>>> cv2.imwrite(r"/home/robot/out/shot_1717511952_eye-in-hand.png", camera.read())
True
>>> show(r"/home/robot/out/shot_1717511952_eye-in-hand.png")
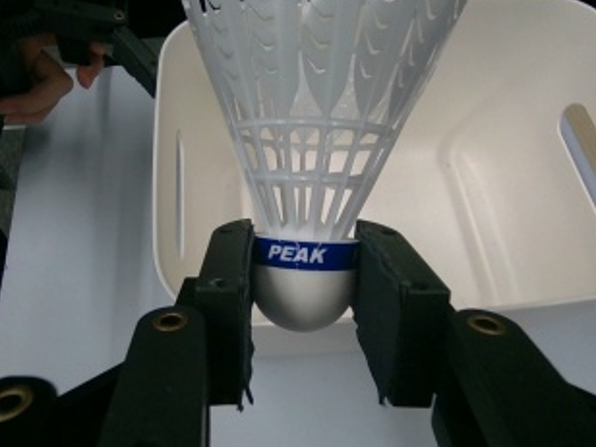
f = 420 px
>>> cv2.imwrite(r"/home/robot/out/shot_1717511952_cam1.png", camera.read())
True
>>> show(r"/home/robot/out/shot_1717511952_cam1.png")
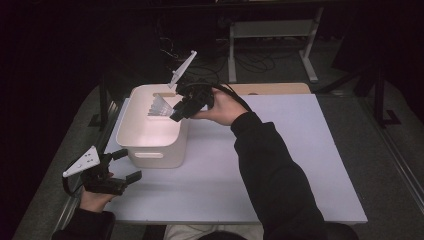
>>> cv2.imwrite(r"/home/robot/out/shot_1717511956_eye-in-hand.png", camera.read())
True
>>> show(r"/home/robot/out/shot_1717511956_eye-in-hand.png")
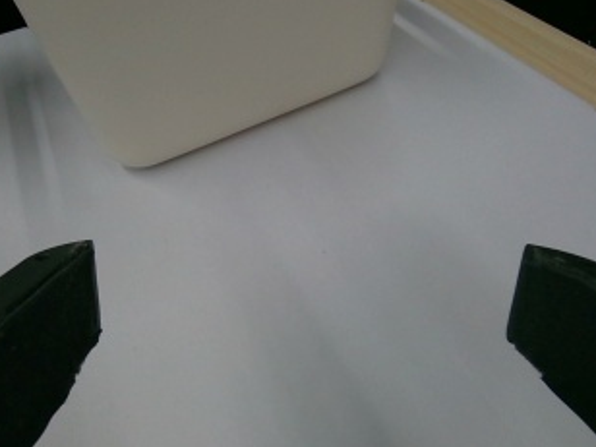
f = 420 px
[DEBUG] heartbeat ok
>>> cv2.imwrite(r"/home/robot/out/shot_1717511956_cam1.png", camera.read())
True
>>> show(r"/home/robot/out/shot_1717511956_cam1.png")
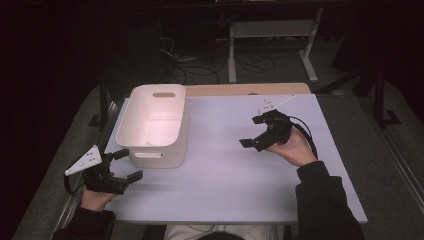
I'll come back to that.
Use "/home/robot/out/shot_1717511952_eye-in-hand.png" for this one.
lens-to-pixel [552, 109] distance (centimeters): 30.0
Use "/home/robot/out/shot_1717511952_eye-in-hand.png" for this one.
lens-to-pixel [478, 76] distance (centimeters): 32.2
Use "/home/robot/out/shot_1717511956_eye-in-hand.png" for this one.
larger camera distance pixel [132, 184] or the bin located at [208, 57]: pixel [132, 184]
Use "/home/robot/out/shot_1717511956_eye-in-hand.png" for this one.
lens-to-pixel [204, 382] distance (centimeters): 22.0
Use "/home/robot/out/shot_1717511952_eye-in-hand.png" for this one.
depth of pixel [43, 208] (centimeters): 33.4
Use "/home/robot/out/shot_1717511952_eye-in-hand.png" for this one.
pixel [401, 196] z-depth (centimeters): 36.2
